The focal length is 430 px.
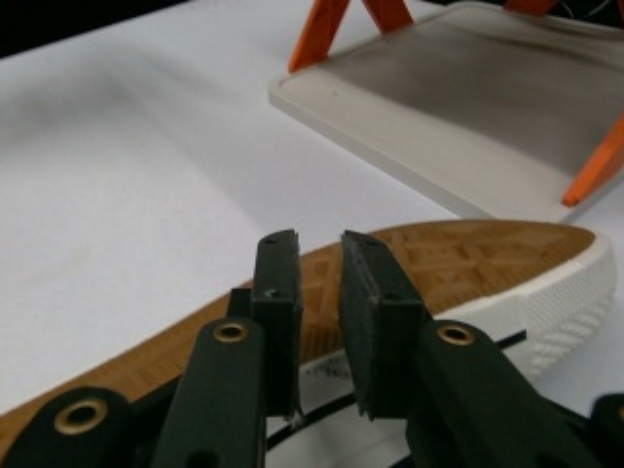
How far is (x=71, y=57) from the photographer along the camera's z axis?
0.463 meters

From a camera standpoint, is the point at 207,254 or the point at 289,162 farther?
the point at 289,162

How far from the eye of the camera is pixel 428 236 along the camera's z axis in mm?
167

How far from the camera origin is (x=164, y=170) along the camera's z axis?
0.286 meters

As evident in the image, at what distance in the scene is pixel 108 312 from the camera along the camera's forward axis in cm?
20.3

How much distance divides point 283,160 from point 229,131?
0.061m

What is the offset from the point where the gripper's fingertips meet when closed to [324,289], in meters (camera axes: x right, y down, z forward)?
(0.004, 0.010, 0.015)

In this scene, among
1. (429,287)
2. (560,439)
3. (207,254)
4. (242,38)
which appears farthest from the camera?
(242,38)

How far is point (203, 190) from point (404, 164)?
0.125 metres

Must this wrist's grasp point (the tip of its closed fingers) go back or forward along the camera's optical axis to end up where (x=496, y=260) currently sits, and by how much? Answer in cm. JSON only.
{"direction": "forward", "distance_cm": 2.5}

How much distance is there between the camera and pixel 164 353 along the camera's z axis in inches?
3.75

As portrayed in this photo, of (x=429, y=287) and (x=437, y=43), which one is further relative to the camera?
(x=437, y=43)

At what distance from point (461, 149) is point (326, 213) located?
92 millimetres

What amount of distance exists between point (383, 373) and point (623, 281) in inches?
7.01

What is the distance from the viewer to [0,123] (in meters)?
0.361

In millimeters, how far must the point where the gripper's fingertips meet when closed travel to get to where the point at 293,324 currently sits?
42

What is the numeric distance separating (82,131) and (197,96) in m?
0.101

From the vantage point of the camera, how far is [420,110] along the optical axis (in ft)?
0.976

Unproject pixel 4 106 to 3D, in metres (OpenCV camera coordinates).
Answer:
(-0.300, -0.125, 0.388)

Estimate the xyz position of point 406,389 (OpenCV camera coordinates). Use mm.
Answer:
(16, 27, 75)

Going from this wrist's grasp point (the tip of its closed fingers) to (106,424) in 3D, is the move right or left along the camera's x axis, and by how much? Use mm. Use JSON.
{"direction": "left", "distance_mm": 25}

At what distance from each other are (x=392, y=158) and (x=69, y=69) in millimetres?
383

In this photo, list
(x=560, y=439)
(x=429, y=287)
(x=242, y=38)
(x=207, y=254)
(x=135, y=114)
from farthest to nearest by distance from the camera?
1. (x=242, y=38)
2. (x=135, y=114)
3. (x=207, y=254)
4. (x=429, y=287)
5. (x=560, y=439)

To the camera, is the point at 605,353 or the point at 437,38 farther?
the point at 437,38

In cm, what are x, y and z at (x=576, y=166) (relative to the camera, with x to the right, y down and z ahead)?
(14.1, -3.6, 23.9)

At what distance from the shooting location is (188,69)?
15.98 inches

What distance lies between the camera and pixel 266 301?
71 millimetres
